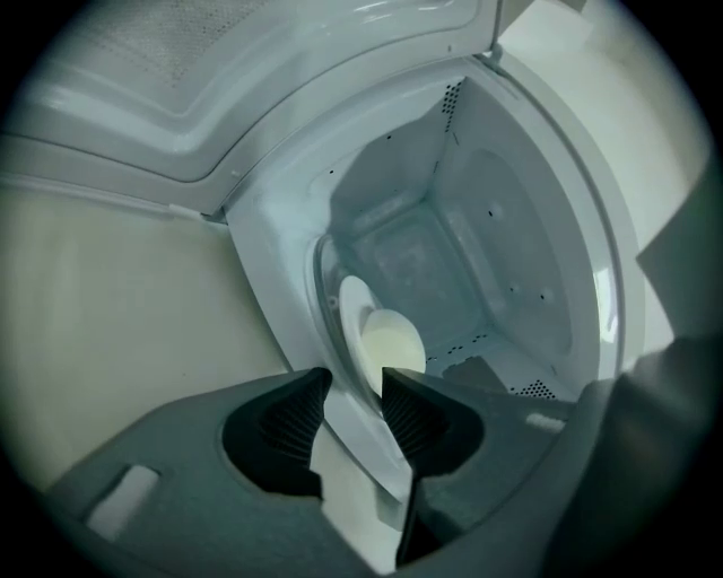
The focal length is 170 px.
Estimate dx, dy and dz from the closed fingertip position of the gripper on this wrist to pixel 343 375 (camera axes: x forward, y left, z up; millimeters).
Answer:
(5, 19, -11)

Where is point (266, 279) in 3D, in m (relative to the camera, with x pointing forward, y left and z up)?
(0.105, 0.062, 0.005)

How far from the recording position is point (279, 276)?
10.4 cm

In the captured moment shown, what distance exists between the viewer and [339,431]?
11.2 centimetres

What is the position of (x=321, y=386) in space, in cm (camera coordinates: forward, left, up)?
(9.5, 2.3, -6.2)

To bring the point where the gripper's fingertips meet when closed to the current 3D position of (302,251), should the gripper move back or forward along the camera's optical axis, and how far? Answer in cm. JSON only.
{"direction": "forward", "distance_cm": 2.3}

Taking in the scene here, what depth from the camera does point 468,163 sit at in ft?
0.444

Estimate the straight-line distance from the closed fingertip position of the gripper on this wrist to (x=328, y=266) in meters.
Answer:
0.094

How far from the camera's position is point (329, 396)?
11.2cm

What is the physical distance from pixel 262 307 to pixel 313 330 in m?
0.039

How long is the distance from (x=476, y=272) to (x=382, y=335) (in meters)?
0.251

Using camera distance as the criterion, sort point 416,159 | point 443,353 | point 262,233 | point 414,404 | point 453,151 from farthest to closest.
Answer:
point 443,353
point 416,159
point 453,151
point 262,233
point 414,404

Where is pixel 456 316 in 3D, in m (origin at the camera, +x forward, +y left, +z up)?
(0.322, -0.204, -0.062)

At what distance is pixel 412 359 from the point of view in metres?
0.133

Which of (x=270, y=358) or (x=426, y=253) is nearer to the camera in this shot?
(x=270, y=358)

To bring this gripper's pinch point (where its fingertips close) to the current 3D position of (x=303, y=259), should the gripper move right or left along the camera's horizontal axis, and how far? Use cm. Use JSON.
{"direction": "left", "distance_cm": 5.2}

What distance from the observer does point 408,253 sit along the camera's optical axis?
1.115ft

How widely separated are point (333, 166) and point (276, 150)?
0.076 metres

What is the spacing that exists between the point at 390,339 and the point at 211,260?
14.7 cm

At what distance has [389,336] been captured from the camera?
130 mm

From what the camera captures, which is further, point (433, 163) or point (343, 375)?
point (433, 163)

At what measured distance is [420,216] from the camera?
0.321m

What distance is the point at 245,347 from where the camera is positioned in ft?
0.334

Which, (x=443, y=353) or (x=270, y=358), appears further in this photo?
(x=443, y=353)

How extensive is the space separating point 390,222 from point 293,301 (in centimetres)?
29.1

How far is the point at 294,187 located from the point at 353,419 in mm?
177

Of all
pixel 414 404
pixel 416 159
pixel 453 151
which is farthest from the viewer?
pixel 416 159
